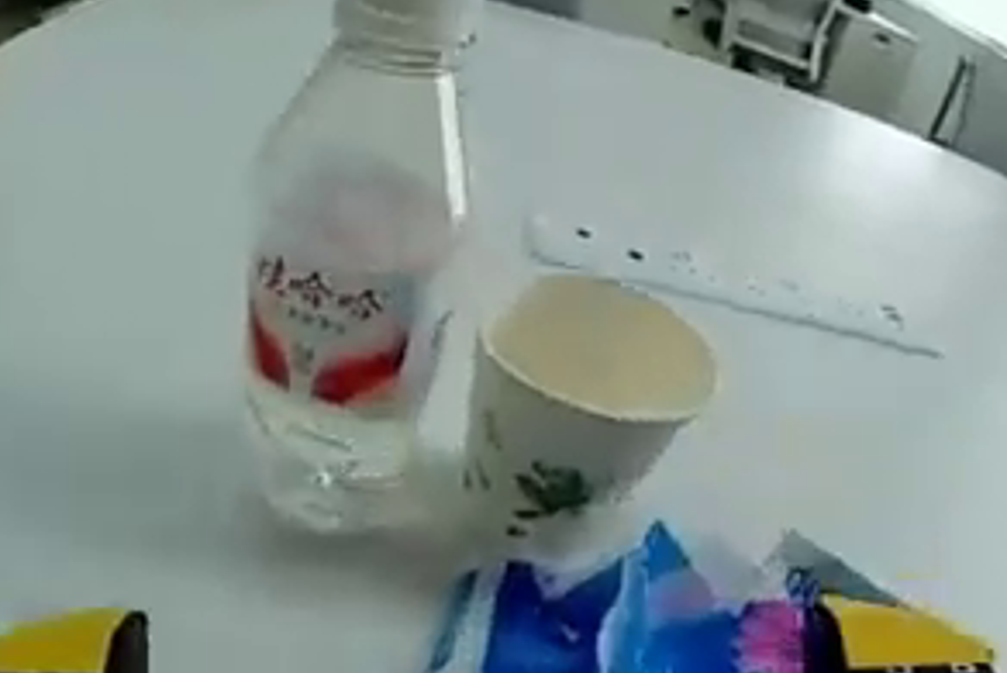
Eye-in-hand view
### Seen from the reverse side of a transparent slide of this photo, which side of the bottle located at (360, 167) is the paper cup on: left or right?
left

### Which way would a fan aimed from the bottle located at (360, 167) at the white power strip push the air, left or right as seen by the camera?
right

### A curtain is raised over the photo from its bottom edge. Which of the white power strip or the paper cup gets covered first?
the paper cup

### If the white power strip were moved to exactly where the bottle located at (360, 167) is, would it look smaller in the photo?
no

